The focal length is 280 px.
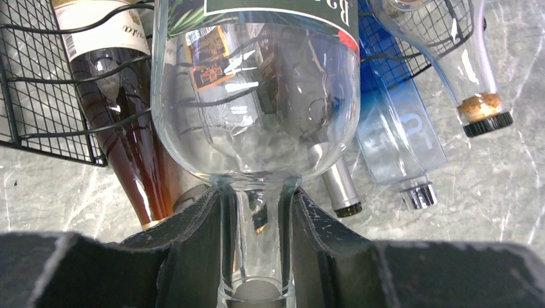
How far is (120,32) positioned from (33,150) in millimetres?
127

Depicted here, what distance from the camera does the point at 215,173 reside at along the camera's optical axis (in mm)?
101

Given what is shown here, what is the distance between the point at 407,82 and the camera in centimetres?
29.9

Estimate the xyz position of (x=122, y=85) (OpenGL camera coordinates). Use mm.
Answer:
(-135, 61, -248)

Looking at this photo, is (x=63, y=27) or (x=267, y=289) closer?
(x=267, y=289)

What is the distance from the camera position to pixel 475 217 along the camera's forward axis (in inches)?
14.61

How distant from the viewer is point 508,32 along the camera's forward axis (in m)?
0.432

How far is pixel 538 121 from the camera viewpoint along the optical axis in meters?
0.415

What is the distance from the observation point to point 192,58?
9.2 centimetres

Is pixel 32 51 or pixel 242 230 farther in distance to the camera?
pixel 32 51

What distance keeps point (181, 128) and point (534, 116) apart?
1.753 ft

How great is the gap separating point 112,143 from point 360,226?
28.5 cm

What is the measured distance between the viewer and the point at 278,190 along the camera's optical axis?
0.359 feet

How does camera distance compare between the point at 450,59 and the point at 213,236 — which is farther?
the point at 450,59

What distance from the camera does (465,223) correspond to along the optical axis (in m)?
0.367

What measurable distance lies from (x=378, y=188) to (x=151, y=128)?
0.274 m

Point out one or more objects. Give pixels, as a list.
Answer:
- black wire-mesh wine rack (38, 82)

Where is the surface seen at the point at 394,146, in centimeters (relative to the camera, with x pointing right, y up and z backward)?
(12.5, 0.8, -28.4)
